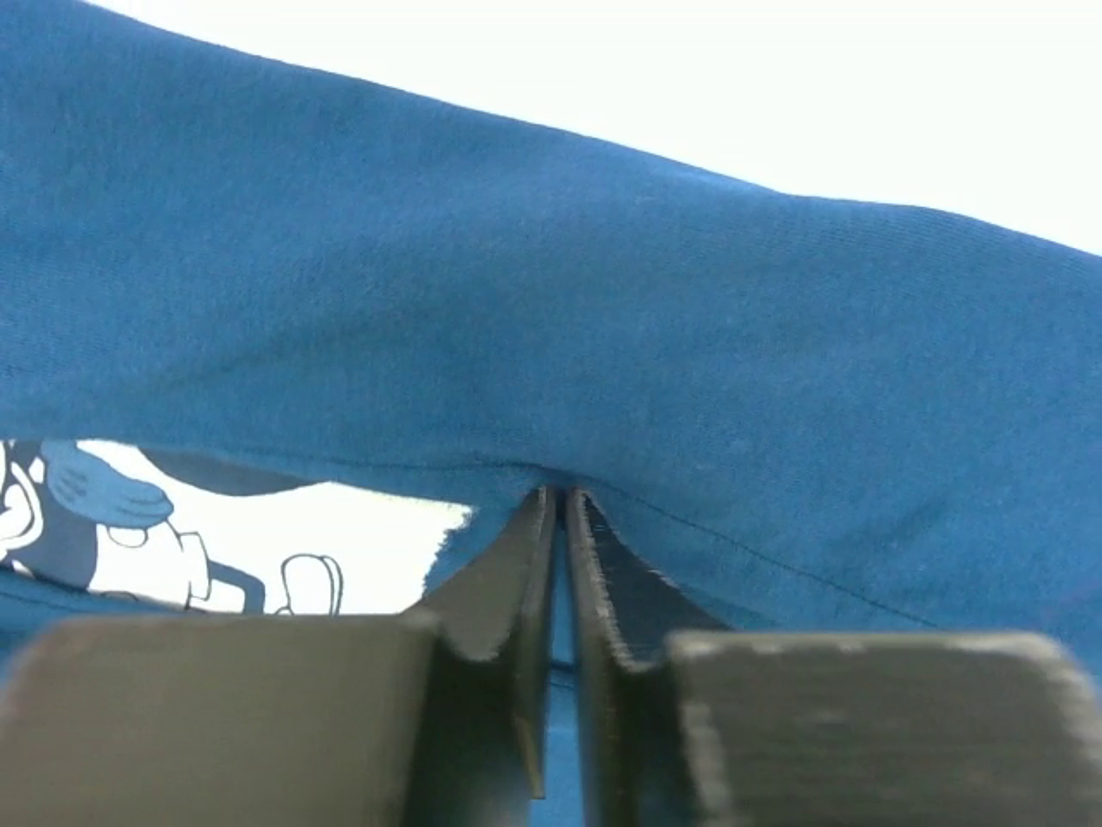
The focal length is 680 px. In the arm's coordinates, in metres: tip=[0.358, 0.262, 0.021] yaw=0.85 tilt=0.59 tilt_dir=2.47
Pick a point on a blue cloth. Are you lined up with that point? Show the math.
Blue cloth: pixel (829, 405)
Going straight down, the gripper lands at: (558, 505)
Error right in the picture ≈ 0.057 m
Error up in the picture ≈ 0.023 m
Picture right, in the arm's axes = (cos(yaw), sin(yaw)) = (cos(0.85), sin(0.85)) = (0.660, 0.751)
Picture up, in the arm's axes = (-sin(yaw), cos(yaw)) = (-0.751, 0.660)
Move = error right · picture right + error up · picture up = 0.057 · (0.660, 0.751) + 0.023 · (-0.751, 0.660) = (0.020, 0.058) m
Target = tip + move = (0.358, 0.262) + (0.020, 0.058) = (0.378, 0.320) m
Length of the move = √(0.020² + 0.058²) = 0.061 m
Lined up (within 0.02 m)? 0.061 ≥ 0.02, so no
